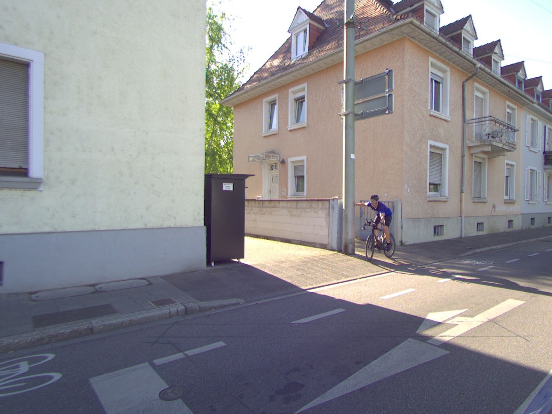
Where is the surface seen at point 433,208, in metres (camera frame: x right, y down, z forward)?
(6.19, 0.07, 13.21)

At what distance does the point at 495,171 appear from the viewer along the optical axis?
1700 centimetres

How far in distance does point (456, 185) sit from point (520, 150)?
8.27 m

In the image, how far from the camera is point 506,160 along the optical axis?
704 inches

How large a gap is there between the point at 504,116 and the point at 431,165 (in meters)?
7.99

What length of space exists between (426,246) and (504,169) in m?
10.1

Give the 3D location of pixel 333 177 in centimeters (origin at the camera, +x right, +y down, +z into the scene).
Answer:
(246, -121, 1461)

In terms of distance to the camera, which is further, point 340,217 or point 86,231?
point 340,217

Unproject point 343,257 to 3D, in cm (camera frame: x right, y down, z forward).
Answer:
(175, 128, 884)

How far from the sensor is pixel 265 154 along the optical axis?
16.9m

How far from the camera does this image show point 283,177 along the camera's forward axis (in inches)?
680

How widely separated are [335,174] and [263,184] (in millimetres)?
5267

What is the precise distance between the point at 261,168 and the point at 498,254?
1193 cm

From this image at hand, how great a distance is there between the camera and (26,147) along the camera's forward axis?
557 cm

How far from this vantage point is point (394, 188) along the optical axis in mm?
12230

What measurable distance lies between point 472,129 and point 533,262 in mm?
7984

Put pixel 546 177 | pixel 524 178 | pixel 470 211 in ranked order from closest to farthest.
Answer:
1. pixel 470 211
2. pixel 524 178
3. pixel 546 177

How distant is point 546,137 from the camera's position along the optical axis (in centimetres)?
2249

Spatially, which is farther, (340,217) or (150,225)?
(340,217)

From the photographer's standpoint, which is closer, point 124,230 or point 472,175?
point 124,230

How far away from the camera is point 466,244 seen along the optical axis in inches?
463

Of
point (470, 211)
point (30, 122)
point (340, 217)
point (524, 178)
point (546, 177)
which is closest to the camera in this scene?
point (30, 122)

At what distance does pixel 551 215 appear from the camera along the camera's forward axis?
23302mm
